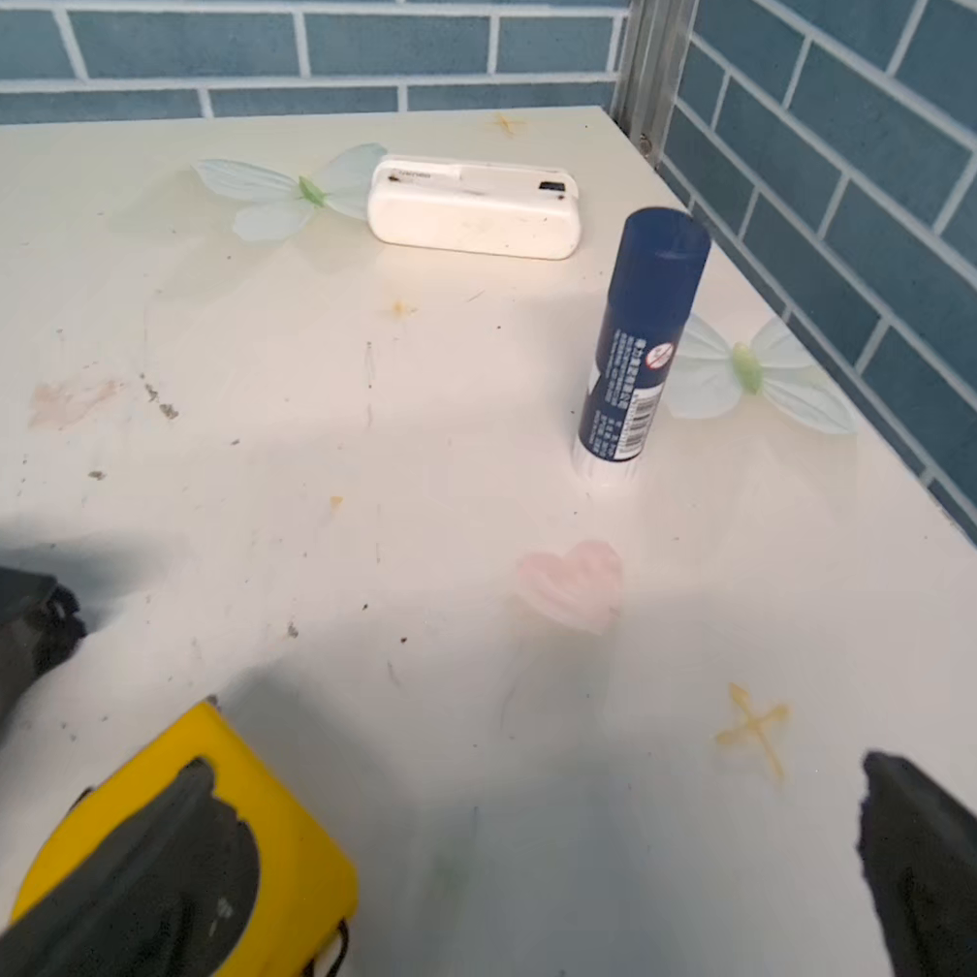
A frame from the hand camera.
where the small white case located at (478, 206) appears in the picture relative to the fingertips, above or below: above
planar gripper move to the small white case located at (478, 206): left by 3 centimeters, up by 3 centimeters
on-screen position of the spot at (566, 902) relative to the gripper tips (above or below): below
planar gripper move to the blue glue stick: right by 3 centimeters, up by 2 centimeters
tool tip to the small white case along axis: 27 centimeters
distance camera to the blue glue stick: 20 centimeters
